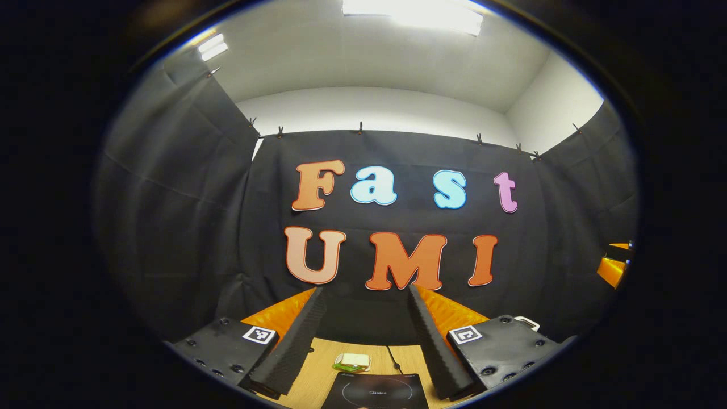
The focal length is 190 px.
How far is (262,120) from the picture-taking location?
2.046 metres

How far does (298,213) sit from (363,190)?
333 mm

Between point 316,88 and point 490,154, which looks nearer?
point 490,154

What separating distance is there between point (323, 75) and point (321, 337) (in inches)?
123.81

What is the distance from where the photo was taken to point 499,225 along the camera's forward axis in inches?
27.54

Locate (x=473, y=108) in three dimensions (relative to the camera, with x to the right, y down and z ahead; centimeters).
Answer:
(154.3, -155.8, 180.8)

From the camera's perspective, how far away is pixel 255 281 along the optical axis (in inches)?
27.78

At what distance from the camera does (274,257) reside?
75.0 cm

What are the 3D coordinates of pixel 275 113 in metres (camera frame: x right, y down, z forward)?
(-1.276, -1.528, 2.058)

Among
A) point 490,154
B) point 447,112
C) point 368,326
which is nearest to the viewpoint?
point 368,326

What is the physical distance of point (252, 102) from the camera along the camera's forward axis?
2.136 metres

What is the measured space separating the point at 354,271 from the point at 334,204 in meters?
0.350

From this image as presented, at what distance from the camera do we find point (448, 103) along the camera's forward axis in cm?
182.7

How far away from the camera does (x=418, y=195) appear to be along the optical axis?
0.798 m

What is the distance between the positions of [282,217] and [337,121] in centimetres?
164.3

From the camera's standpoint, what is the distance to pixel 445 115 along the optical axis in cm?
179.1

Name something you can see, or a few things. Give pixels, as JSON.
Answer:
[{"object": "thin black cord", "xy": [396, 364]}, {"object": "light wooden tabletop", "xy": [324, 369]}]

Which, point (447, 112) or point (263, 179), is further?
point (447, 112)
